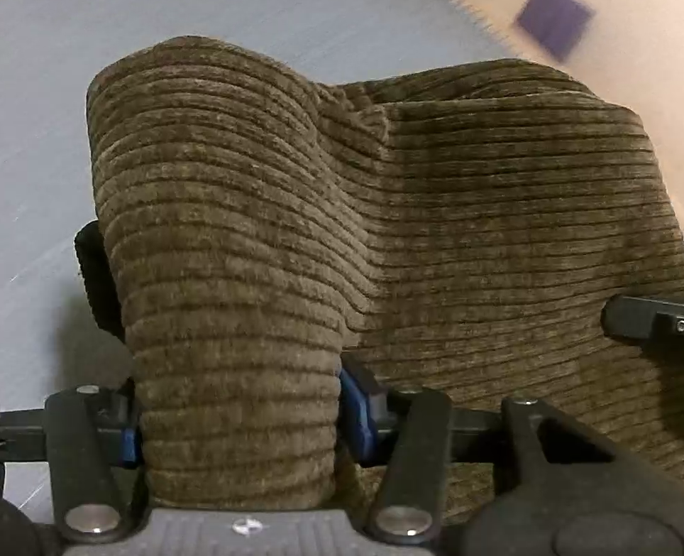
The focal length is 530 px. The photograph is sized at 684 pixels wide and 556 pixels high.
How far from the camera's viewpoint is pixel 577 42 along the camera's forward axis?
1.461 meters

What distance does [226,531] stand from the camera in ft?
0.204

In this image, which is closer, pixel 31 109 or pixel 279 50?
pixel 31 109

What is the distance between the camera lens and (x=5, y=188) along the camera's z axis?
0.256m

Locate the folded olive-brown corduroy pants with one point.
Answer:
[479,204]

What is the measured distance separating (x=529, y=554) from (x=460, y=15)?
135.9 centimetres

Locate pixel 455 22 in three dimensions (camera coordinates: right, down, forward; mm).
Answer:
(280, -579, 1110)

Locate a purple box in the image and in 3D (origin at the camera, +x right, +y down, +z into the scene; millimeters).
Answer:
(553, 18), at (663, -747, 1360)

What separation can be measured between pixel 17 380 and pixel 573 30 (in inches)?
66.10

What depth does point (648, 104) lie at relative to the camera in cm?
132.2

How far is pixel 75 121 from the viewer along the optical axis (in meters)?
0.320

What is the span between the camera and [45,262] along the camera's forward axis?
0.246 meters

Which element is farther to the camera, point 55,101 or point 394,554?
point 55,101

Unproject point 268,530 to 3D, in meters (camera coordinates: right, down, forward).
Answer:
(-0.008, 0.033, 0.063)

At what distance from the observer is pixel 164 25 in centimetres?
46.8

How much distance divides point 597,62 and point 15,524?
1758mm

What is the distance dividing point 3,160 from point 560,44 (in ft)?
5.227

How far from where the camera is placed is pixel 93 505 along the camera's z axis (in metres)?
0.061

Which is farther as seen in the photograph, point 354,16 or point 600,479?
point 354,16
